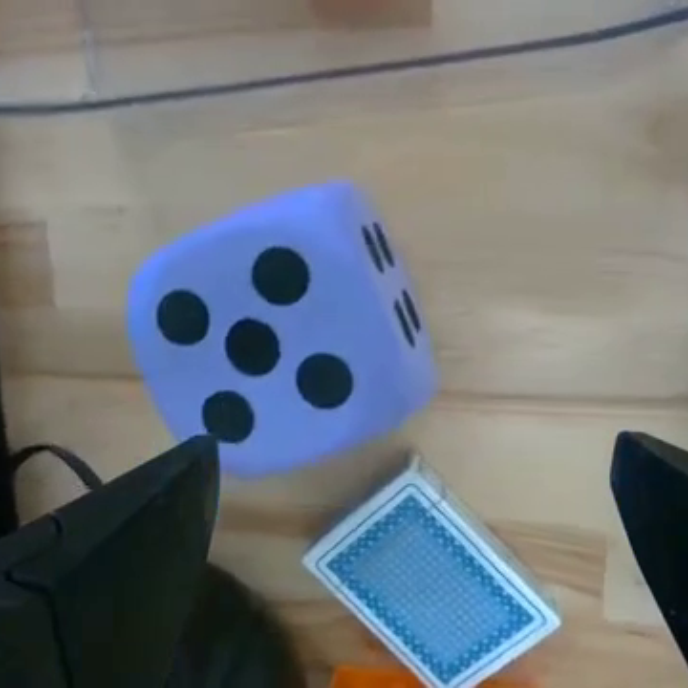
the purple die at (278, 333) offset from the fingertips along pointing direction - 73 millimetres.
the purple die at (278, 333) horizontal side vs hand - Left.
